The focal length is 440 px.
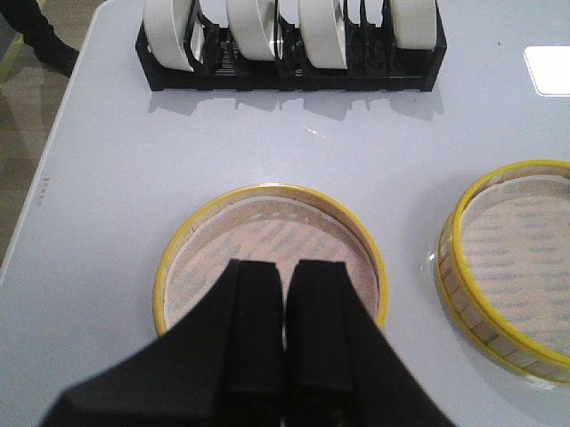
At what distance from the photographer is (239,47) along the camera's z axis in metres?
0.59

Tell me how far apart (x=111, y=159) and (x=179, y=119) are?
105 millimetres

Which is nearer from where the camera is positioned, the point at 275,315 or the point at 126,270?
the point at 275,315

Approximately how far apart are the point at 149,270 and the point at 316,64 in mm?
345

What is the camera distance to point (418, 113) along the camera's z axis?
604 millimetres

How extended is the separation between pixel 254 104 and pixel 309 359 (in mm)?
567

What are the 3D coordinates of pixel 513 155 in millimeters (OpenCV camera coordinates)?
(290, -49, 560)

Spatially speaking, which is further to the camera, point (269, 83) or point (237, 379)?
point (269, 83)

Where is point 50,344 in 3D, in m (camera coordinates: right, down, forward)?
(-0.241, 0.155, 0.451)

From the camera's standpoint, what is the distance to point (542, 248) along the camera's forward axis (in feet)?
1.50

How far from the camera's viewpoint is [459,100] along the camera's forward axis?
61.4 centimetres

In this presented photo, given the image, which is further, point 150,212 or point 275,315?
point 150,212

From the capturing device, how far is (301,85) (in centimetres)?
62.5

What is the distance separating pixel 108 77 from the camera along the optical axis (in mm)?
653

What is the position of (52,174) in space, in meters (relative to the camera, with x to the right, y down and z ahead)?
(-0.297, -0.024, 0.562)

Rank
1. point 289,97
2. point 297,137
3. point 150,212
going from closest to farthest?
point 150,212 < point 297,137 < point 289,97

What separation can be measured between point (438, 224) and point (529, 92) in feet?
0.87

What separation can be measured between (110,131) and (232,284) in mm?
558

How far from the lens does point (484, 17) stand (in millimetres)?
706

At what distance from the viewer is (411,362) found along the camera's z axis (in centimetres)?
43.2

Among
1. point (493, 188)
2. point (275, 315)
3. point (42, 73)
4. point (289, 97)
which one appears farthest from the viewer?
point (42, 73)

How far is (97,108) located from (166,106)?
0.10 meters

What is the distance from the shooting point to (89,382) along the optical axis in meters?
0.07
